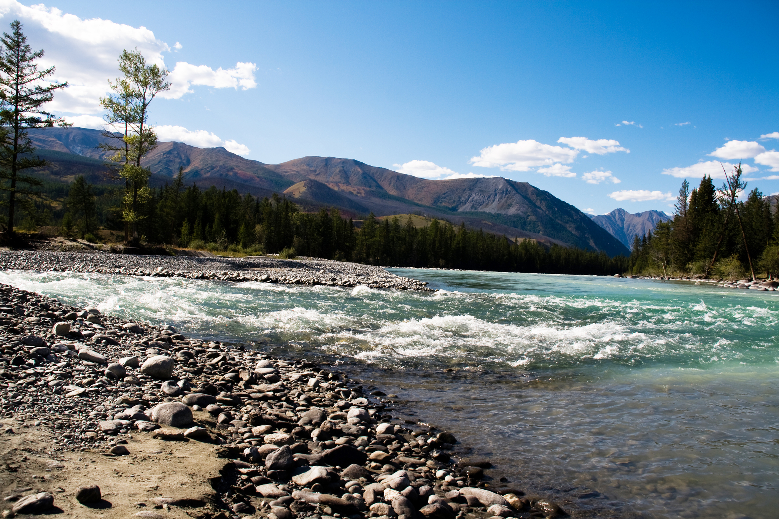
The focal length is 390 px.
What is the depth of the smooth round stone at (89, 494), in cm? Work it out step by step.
Opposite edges: (75, 494), (101, 494)
Actual size ≈ 16.1 cm
Apparent size = 101 - 75 = 26 px
Distance from the camera = focal length × actual size / apparent size = 390 × 16.1 / 26 = 241.5 cm
